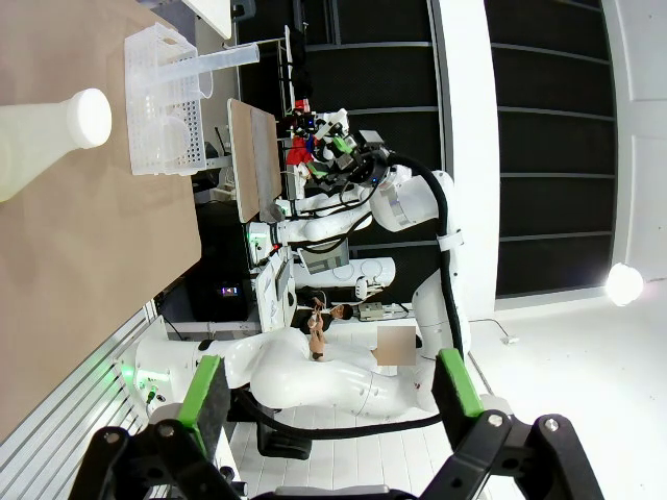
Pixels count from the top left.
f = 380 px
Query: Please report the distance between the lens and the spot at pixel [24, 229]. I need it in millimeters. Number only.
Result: 334
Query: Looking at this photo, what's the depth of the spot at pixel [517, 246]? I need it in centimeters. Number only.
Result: 451.7
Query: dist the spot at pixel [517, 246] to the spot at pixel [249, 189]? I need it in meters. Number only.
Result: 3.883
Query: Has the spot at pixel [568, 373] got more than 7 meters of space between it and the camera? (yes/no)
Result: no
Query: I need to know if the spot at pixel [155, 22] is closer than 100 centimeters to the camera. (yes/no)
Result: yes
